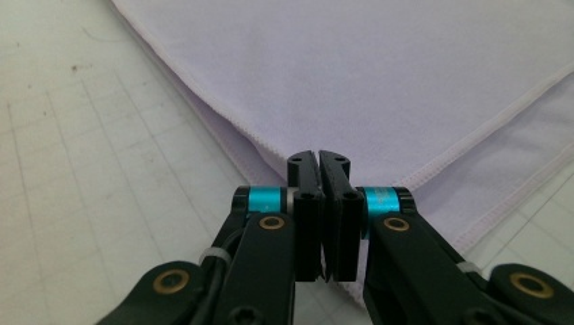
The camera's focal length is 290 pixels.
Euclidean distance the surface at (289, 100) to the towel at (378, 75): 6.7 cm
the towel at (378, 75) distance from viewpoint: 19.9 cm
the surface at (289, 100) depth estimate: 17.9 cm
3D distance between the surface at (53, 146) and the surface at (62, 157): 1.1 cm
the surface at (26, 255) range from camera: 11.5 cm
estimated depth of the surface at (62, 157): 14.6 cm
